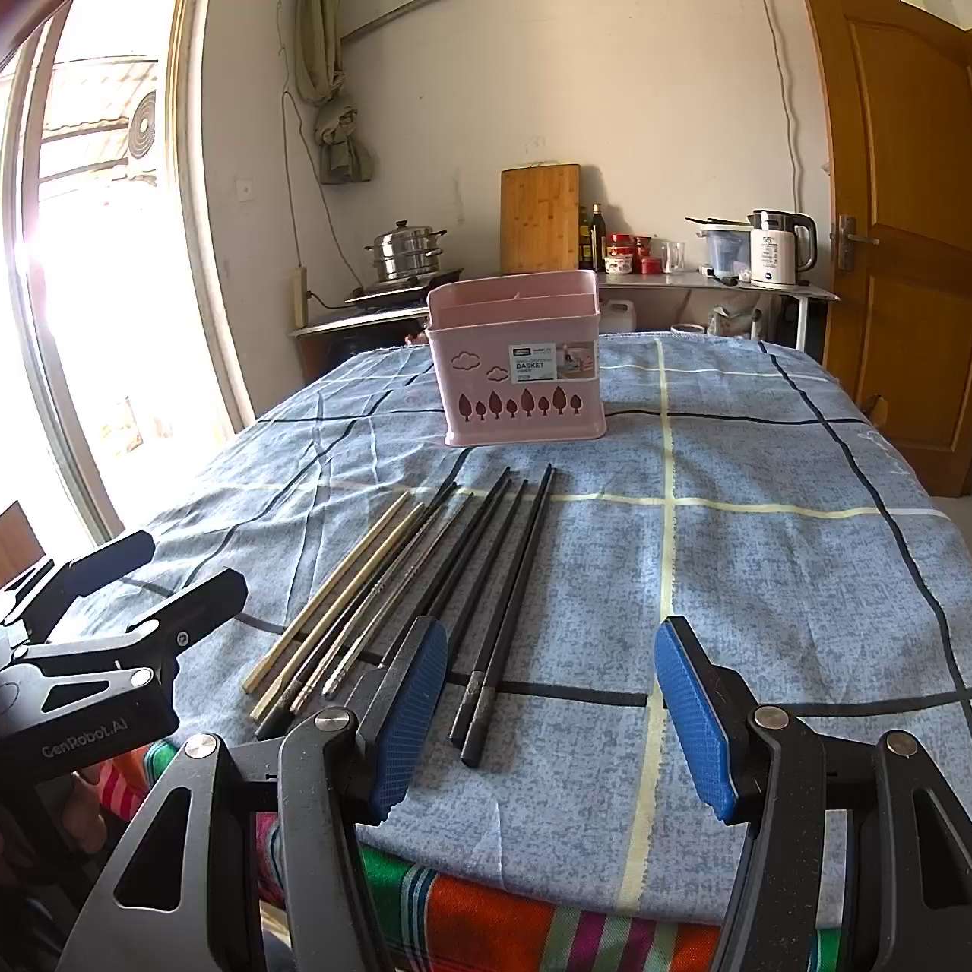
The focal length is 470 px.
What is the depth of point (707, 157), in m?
1.270
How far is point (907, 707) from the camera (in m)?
0.154
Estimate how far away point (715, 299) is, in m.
1.497
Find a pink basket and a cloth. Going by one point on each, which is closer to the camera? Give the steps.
Pink basket: pixel (514, 341), depth ≈ 36.7 cm
Cloth: pixel (805, 553), depth ≈ 25.4 cm
Compare the depths: 25.4 < 36.7
Answer: cloth
